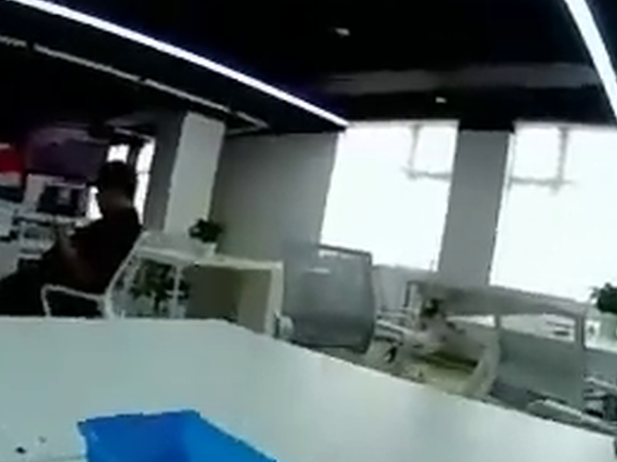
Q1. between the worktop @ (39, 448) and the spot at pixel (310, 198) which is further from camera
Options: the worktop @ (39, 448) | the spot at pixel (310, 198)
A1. the spot at pixel (310, 198)

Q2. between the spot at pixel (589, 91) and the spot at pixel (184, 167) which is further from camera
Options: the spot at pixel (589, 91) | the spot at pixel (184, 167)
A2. the spot at pixel (184, 167)

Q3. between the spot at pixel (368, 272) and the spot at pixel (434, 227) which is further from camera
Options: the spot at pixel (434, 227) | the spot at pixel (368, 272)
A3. the spot at pixel (434, 227)

